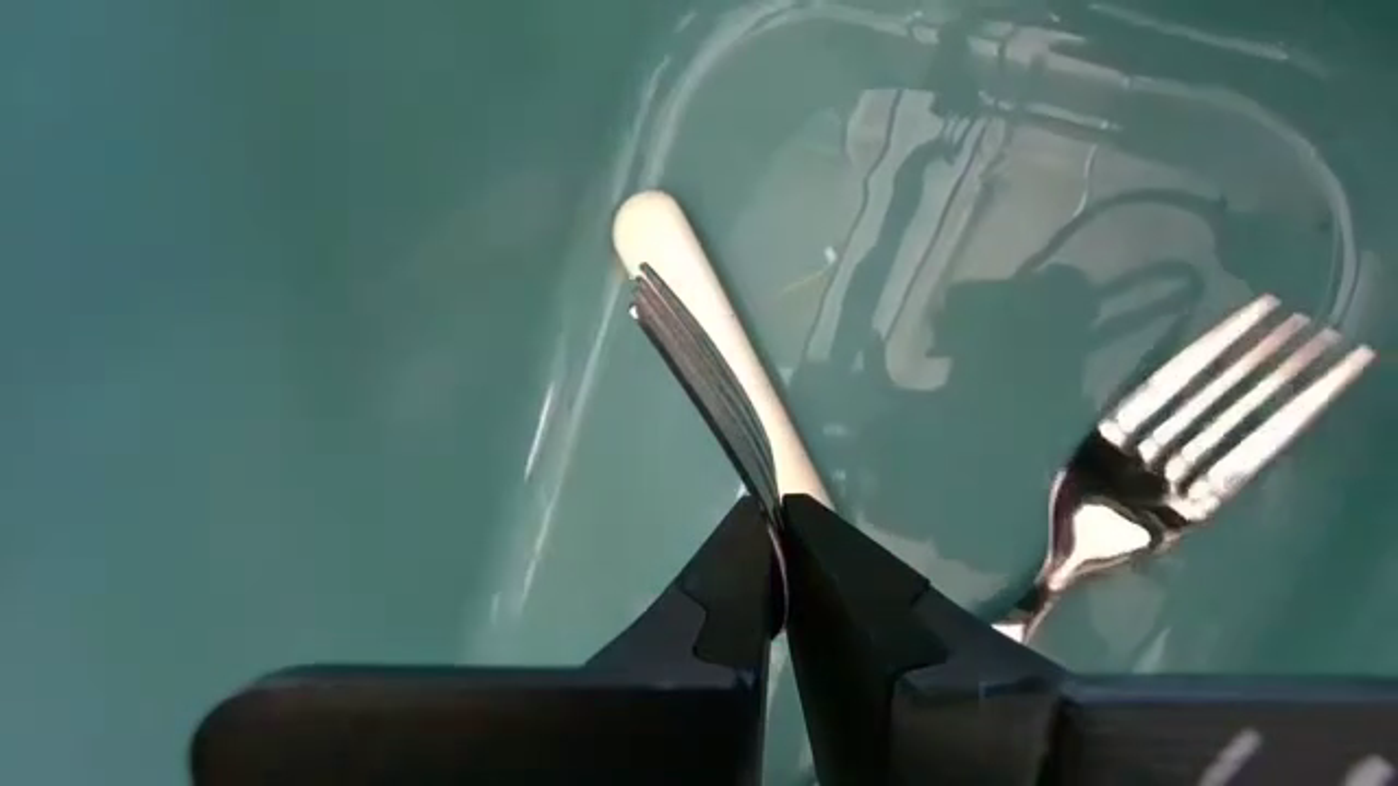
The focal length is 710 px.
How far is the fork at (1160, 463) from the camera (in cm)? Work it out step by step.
Actual span ≈ 6.7 cm
Endpoints: (1034, 581), (1309, 325)
Span in pixels = √((1309 - 1034)² + (581 - 325)²) = 376 px
Distance from the camera = focal length · actual span / span in pixels = 710 · 6.7 / 376 = 12.7 cm
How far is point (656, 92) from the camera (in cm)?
16.7
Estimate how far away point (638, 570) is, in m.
0.182
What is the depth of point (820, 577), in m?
0.080
